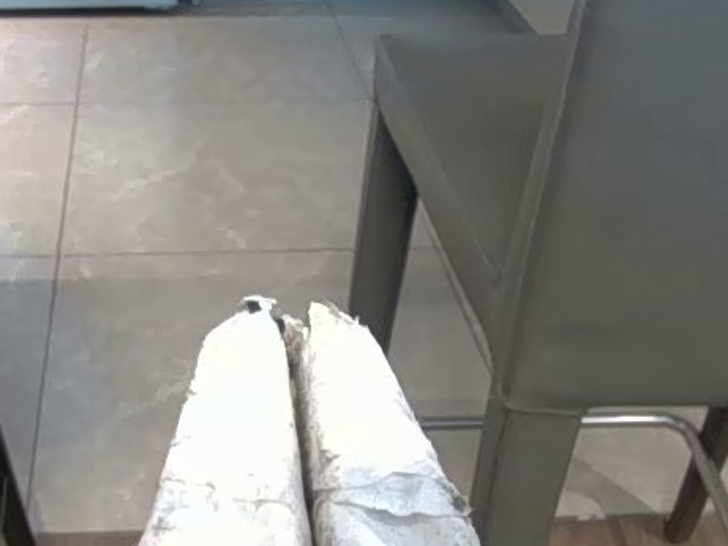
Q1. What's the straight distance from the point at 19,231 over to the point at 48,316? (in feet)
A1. Approximately 0.8 ft

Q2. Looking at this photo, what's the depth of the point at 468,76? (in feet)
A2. Approximately 2.6 ft

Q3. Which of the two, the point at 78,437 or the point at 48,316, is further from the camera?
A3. The point at 48,316

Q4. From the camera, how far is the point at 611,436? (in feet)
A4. Approximately 4.5 ft

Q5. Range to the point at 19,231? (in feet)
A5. Approximately 5.4 ft

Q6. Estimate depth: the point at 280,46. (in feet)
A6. Approximately 7.9 ft

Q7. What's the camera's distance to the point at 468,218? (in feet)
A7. Approximately 2.0 ft

